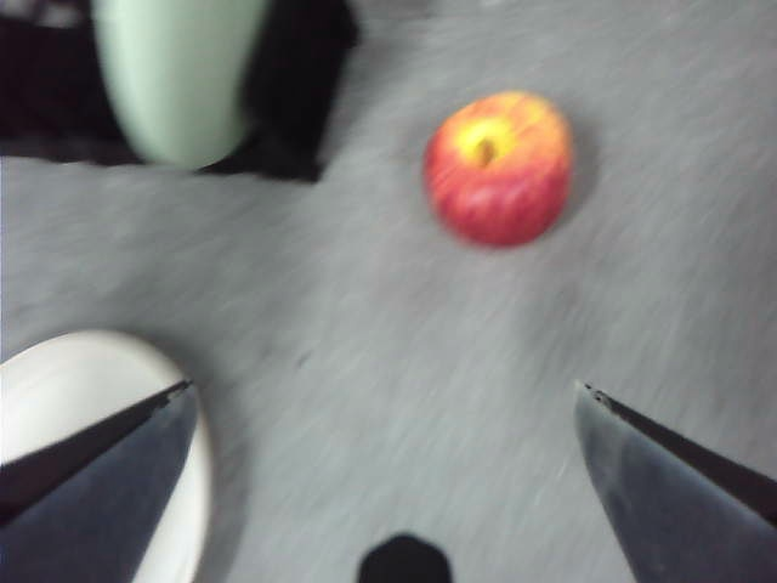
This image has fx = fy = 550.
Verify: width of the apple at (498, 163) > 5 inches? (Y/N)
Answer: N.
